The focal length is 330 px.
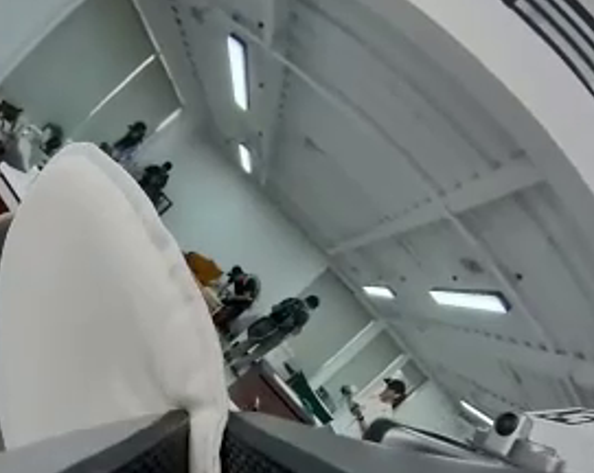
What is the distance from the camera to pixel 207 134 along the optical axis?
4703mm

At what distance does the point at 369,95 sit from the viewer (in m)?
2.638

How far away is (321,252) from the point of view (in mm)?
4878

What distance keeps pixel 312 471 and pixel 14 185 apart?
172.9 centimetres

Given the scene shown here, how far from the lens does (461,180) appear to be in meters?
2.567

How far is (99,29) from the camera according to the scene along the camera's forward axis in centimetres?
319.1

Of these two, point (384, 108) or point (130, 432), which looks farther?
point (384, 108)

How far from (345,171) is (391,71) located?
5.861 feet

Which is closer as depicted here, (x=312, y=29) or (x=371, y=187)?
(x=312, y=29)

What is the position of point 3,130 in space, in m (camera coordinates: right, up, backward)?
(-3.445, 1.392, -2.887)

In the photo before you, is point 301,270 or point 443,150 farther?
point 301,270

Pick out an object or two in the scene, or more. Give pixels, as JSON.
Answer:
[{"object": "cushion", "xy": [99, 307]}]

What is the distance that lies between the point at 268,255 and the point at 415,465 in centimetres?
467.1

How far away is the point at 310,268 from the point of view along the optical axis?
15.794ft

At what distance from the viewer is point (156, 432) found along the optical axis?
8.2 centimetres

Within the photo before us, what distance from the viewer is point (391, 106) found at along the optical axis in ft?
8.376

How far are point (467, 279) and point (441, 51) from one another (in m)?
2.576

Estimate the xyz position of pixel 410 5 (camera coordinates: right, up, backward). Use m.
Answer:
(0.585, 1.062, -1.427)
